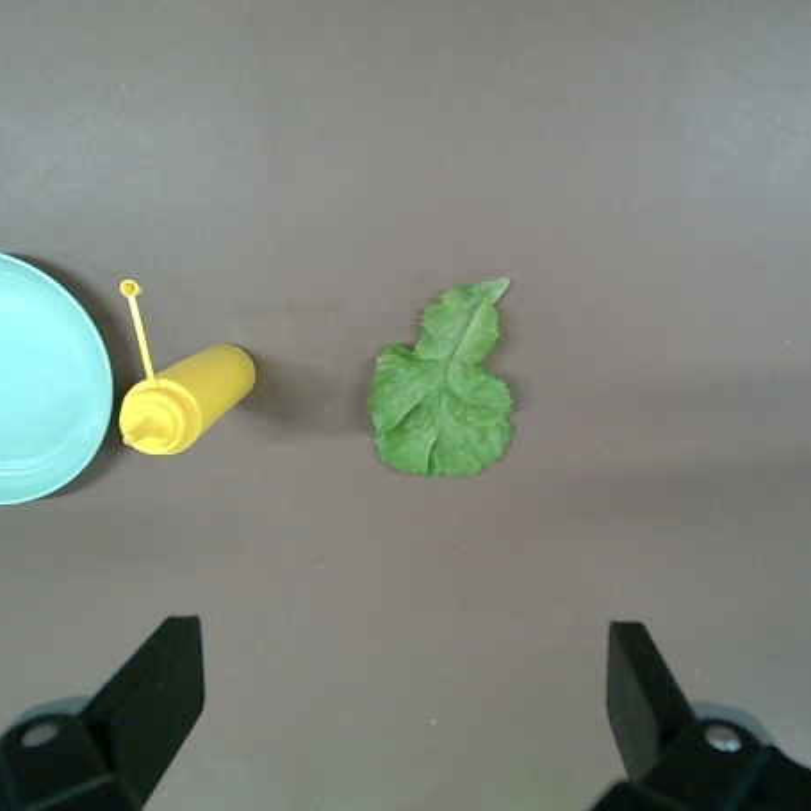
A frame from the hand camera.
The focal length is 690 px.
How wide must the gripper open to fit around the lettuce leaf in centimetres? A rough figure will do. 10
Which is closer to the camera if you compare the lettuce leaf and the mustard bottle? mustard bottle
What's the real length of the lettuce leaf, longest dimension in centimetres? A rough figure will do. 14
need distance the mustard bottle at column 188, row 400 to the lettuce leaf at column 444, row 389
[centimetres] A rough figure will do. 20
